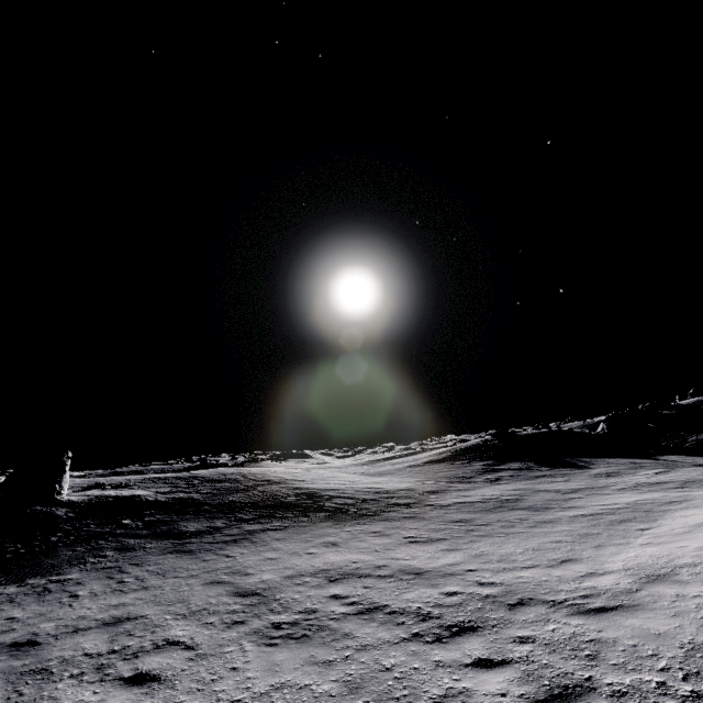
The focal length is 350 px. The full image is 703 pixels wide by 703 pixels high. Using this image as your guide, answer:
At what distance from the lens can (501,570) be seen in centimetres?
869

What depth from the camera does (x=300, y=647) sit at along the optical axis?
6418mm

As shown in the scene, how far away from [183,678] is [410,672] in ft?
12.5

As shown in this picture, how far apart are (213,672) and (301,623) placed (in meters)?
1.91

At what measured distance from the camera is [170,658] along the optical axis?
6555 mm

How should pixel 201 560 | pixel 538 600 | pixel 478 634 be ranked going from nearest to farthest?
1. pixel 478 634
2. pixel 538 600
3. pixel 201 560

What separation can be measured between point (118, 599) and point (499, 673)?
9.94 meters

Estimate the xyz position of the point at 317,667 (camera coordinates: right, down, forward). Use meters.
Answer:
(-0.55, 5.17, 5.75)

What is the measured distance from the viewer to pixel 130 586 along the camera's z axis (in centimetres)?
1054

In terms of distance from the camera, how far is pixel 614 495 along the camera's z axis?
1505 centimetres

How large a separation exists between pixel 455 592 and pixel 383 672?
10.1 feet

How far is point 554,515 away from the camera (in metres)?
13.1

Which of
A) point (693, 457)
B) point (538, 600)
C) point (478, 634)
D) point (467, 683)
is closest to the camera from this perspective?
point (467, 683)

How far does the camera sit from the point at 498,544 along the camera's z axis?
1074 cm

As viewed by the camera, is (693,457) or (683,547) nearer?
(683,547)

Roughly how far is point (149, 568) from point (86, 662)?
225 inches

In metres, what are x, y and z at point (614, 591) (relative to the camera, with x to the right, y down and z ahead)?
(5.03, 4.58, 6.71)

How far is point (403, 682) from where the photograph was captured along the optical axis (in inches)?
201

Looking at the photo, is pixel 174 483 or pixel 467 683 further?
pixel 174 483

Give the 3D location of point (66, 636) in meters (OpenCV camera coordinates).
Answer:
(-6.34, 6.34, 7.81)

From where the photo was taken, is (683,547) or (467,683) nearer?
(467,683)

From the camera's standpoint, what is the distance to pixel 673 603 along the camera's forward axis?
580 cm

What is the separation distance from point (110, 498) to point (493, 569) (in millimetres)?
22086
